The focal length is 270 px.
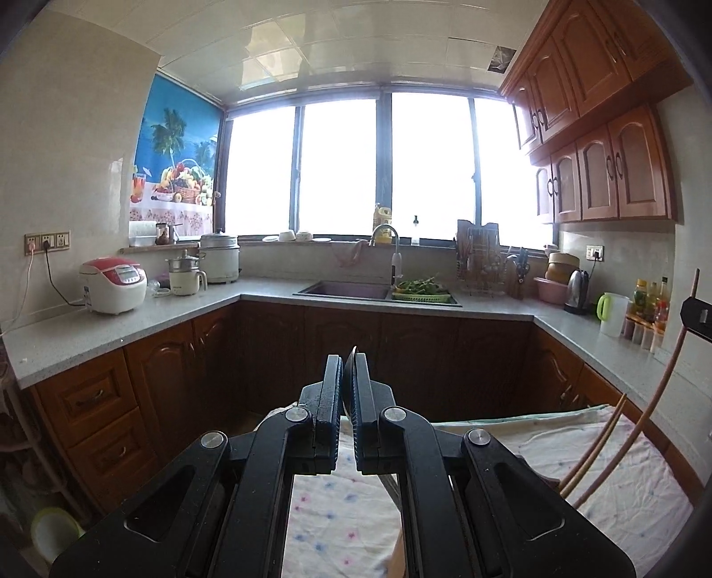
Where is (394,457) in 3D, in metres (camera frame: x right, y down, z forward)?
(0.014, 0.045, 0.064)

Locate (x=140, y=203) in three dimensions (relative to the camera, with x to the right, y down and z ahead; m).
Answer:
(-1.214, -0.531, 1.264)

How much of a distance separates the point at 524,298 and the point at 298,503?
1550 mm

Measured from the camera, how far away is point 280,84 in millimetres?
1651

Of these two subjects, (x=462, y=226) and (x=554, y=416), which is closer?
(x=554, y=416)

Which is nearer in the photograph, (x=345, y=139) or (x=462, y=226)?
(x=462, y=226)

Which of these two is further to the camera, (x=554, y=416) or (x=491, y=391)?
(x=491, y=391)

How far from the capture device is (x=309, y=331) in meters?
1.266

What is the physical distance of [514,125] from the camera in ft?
4.286

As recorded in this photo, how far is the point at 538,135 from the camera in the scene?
104.5cm

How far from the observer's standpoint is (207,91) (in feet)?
5.109

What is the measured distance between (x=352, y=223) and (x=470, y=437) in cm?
190.8

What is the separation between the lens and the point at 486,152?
157.9 cm

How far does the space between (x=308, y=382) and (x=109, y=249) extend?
1242 mm

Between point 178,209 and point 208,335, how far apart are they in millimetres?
1082

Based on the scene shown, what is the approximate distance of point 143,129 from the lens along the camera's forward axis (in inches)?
44.11

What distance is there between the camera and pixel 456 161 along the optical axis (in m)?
1.648

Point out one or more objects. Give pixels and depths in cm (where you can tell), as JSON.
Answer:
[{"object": "dish rack", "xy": [481, 262], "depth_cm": 137.0}, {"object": "rice cooker", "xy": [114, 285], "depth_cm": 74.8}, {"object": "sink", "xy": [347, 289]}, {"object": "metal spoon", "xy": [352, 356]}, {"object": "kettle", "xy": [577, 291], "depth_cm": 99.1}, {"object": "jug", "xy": [614, 314]}]
